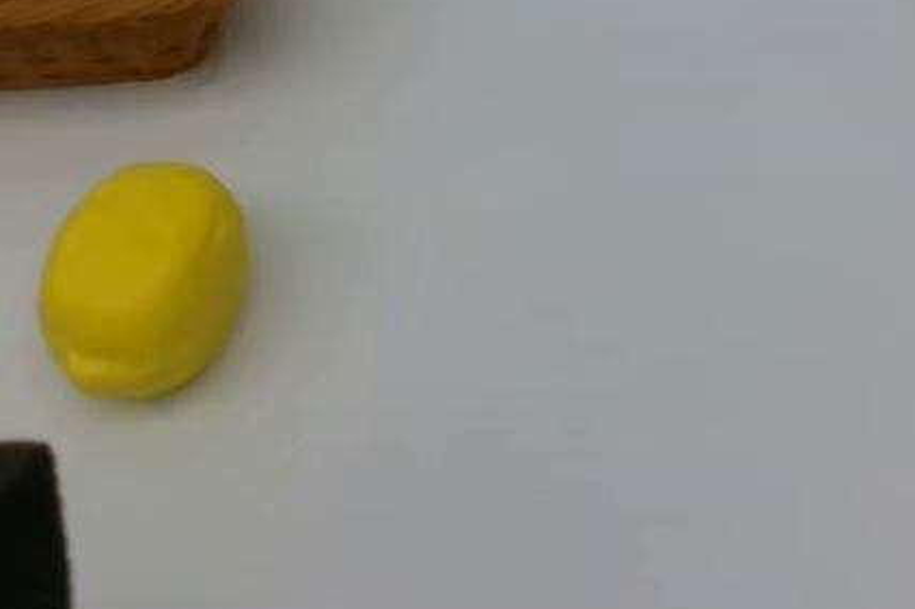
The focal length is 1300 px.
Centering the tool tip on the lemon calls for a sideways translation of 0.106 m left.
To be level with the lemon, the gripper must still advance 0.259 m.
